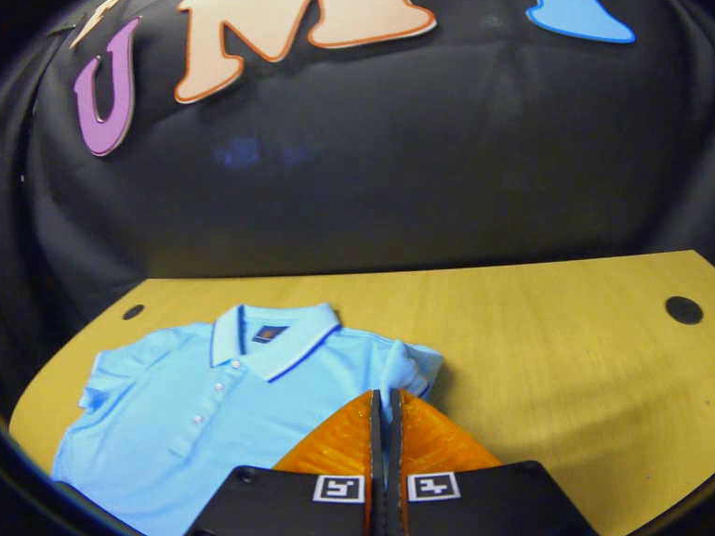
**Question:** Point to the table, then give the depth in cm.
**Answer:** <556, 356>, 21.4 centimeters

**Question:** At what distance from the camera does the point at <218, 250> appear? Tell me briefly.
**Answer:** 47.1 centimeters.

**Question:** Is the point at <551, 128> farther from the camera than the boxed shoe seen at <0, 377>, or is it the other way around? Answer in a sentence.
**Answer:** I can't tell, because I don't see any boxed shoe.

